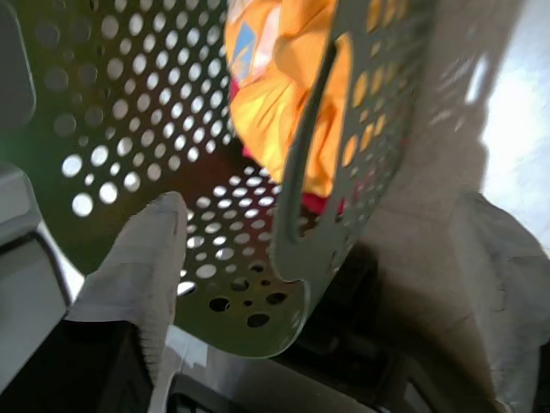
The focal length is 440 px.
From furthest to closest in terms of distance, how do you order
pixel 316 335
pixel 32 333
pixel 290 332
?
1. pixel 32 333
2. pixel 316 335
3. pixel 290 332

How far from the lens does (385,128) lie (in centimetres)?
34.1

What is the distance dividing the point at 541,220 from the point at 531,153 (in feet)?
0.257

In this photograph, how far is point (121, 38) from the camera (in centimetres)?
41.7

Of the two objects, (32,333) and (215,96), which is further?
(32,333)

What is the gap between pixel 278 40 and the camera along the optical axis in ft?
1.035

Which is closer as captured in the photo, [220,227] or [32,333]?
[220,227]

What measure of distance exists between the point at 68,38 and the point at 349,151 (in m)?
0.269

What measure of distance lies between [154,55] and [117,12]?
5.8cm

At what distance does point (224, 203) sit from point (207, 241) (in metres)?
0.073

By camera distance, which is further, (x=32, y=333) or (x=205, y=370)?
(x=32, y=333)

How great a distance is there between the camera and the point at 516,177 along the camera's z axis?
0.479 m

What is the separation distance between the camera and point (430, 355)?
0.615 meters

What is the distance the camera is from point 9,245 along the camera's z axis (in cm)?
99.2

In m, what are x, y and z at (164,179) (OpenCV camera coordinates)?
(-0.128, -0.032, 0.511)

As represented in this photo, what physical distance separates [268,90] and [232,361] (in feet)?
0.913

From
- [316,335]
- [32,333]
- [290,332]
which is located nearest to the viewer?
[290,332]

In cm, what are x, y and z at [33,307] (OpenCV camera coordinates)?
(-59.6, 24.8, 107.6)

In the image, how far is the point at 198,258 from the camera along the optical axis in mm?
447

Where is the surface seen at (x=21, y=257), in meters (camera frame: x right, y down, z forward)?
(-0.592, 0.118, 1.022)

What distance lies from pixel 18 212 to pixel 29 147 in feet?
2.238

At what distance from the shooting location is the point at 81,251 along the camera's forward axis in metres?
0.433

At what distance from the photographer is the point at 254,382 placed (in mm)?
453
